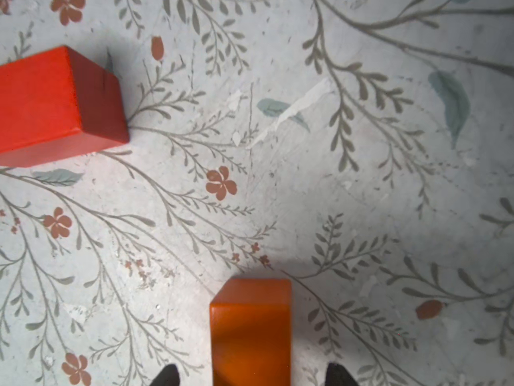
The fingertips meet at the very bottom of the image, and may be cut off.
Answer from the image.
How far is the orange brick @ (252, 370) from me, looking through this camera? No need to be exact. Tell me briefly. The depth is 4 inches.
